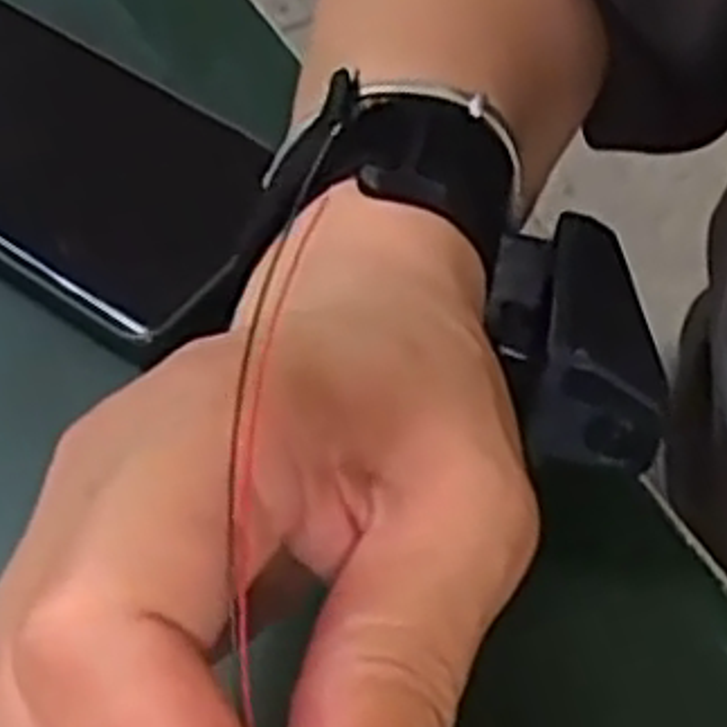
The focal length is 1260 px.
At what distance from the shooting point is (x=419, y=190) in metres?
0.254

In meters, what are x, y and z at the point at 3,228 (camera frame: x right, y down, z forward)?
(-0.096, -0.036, 0.332)

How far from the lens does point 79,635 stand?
13.5cm

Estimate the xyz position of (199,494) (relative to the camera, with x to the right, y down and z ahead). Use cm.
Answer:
(-2.0, 1.6, 15.2)

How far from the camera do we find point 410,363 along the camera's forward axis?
19.5cm

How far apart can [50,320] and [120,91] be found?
0.263 ft

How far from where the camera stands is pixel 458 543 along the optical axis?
177 mm

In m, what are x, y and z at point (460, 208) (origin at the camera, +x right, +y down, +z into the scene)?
(0.019, -0.031, 0.261)

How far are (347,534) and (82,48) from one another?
0.801 feet

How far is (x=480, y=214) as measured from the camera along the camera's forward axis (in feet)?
0.870

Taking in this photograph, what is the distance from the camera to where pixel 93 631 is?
0.135m

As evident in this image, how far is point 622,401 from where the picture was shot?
0.263 metres

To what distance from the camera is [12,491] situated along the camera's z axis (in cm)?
29.4

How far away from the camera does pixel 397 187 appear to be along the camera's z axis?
0.831 feet
